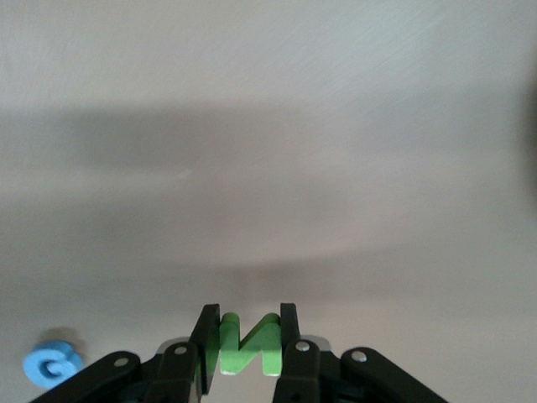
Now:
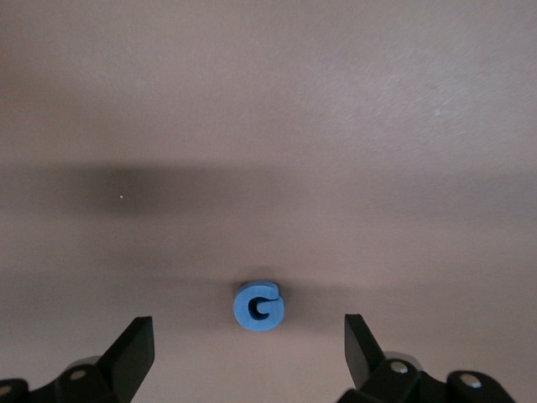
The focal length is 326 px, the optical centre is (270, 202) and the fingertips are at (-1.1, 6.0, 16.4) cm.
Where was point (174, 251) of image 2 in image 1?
out of view
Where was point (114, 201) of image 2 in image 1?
out of view
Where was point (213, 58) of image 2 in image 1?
out of view
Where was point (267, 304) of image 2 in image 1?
[57, 364]
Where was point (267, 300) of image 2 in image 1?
[58, 359]
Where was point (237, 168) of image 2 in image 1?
out of view
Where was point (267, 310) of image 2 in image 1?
[58, 369]
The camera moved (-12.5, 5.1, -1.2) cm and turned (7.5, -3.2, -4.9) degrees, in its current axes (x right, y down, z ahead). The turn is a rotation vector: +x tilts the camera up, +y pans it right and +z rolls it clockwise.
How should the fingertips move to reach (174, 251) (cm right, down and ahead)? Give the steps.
Match in image 1: out of view, so can't triangulate
Depth by eye ≈ 20.7 cm
Right of the camera = (x - centre x) * depth / focal length = (174 - 270) * 20.7 / 326 = -6.1 cm
Down from the camera = (y - centre y) * depth / focal length = (251 - 202) * 20.7 / 326 = 3.1 cm
From the fingertips = (right, down, depth) - fingertips = (-6.1, 3.1, 20.7) - (-1.1, 6.0, 16.4) = (-5.0, -2.9, 4.3) cm
Between the fingers? no
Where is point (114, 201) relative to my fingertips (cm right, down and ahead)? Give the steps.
Match in image 1: out of view, so can't triangulate
Depth by eye ≈ 20.2 cm
Right of the camera = (x - centre x) * depth / focal length = (114 - 270) * 20.2 / 326 = -9.7 cm
Down from the camera = (y - centre y) * depth / focal length = (201 - 202) * 20.2 / 326 = -0.1 cm
From the fingertips = (right, down, depth) - fingertips = (-9.7, -0.1, 20.2) - (-1.1, 6.0, 16.4) = (-8.6, -6.1, 3.8) cm
Between the fingers? no
